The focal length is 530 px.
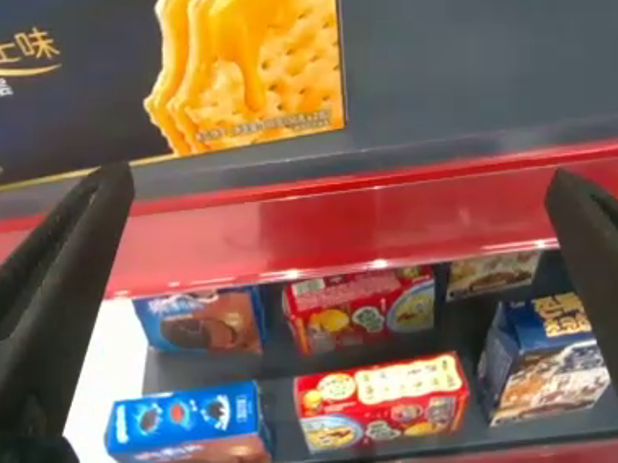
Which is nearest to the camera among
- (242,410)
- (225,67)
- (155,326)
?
(225,67)

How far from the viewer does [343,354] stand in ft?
1.811

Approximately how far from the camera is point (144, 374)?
1.827 ft

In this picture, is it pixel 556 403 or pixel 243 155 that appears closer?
pixel 243 155

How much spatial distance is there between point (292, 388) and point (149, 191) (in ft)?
1.238

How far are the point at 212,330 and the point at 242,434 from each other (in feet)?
0.430

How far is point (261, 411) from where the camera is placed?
18.34 inches

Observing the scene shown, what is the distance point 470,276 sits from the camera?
21.82 inches

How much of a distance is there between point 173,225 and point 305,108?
0.221 feet

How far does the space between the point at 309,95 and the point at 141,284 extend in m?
0.101

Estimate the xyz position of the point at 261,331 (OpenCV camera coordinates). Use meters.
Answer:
(-0.049, 0.103, 0.553)

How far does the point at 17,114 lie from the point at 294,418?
40.8 cm

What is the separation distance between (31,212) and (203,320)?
0.340 meters

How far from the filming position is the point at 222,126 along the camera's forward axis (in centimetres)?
20.1

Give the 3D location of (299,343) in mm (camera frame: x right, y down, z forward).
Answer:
(-10, 111, 538)

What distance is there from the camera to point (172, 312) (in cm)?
52.3

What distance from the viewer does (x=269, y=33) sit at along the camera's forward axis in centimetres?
17.5

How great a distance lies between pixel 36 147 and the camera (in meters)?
0.196

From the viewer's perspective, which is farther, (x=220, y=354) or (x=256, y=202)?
(x=220, y=354)

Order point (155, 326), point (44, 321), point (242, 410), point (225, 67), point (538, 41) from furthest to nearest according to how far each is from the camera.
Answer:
point (155, 326) > point (242, 410) > point (538, 41) > point (225, 67) > point (44, 321)

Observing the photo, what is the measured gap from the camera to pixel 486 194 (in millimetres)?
203

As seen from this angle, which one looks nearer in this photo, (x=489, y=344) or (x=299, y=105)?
(x=299, y=105)

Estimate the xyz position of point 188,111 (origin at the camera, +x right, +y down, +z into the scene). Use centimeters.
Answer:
(-4.5, -4.4, 19.4)
